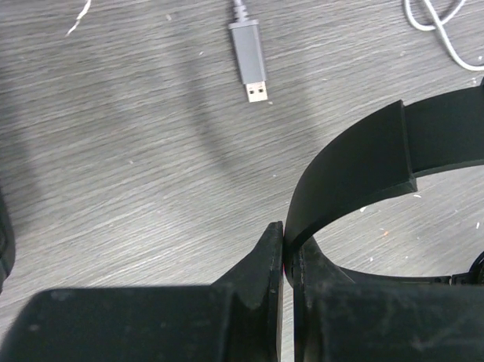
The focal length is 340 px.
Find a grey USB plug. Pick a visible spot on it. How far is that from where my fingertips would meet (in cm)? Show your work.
Where the fingertips would meet: pixel (286, 230), depth ≈ 14.9 cm
Grey USB plug: pixel (245, 30), depth ≈ 19.7 cm
Forward = object depth − fingertip depth = 19.7 − 14.9 = 4.8 cm
Right of the fingertips ≈ -2.5 cm
Down from the fingertips ≈ -11.1 cm
Straight-line distance = √(forward² + right² + down²) = √(4.8² + (-2.5)² + (-11.1)²) = 12.3 cm
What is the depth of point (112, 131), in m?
0.193
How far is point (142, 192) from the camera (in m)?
0.212
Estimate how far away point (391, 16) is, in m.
0.248
